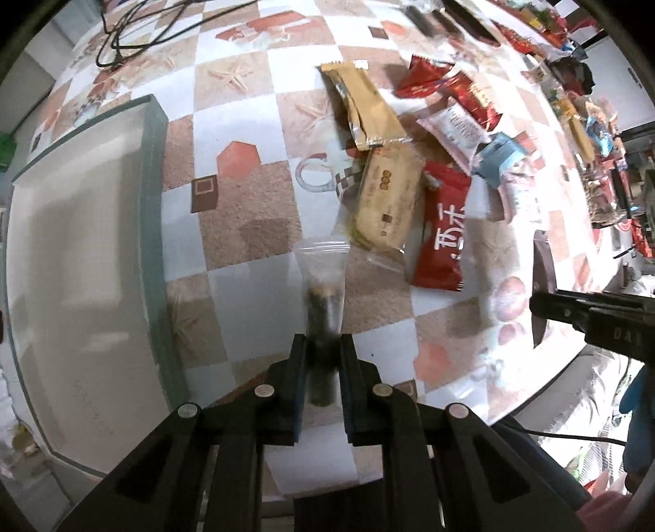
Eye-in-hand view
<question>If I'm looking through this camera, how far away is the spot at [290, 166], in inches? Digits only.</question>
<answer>6.0</answer>
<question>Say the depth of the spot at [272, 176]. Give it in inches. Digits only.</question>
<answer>6.0</answer>
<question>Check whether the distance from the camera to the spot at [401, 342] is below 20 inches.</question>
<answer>yep</answer>
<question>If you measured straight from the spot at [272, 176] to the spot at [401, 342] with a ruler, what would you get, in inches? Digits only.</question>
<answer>5.6</answer>
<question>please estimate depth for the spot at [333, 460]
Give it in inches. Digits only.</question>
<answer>6.2</answer>
